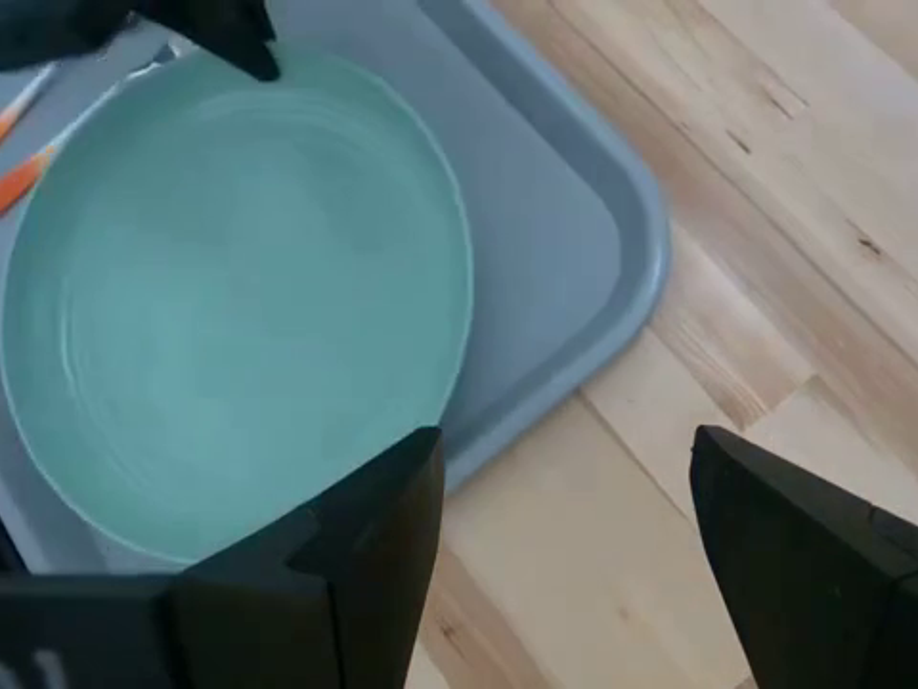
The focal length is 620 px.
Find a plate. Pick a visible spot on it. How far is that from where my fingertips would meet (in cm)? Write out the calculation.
Where the fingertips would meet: pixel (569, 453), depth ≈ 10.9 cm
Plate: pixel (234, 332), depth ≈ 32.4 cm
Ahead = object depth − fingertip depth = 32.4 − 10.9 = 21.5 cm
Right of the fingertips ≈ -15.6 cm
Down from the fingertips ≈ -2.7 cm
Straight-line distance = √(ahead² + right² + down²) = √(21.5² + (-15.6)² + (-2.7)²) = 26.7 cm
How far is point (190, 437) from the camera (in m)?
0.319
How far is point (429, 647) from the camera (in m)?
0.287
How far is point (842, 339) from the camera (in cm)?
28.4
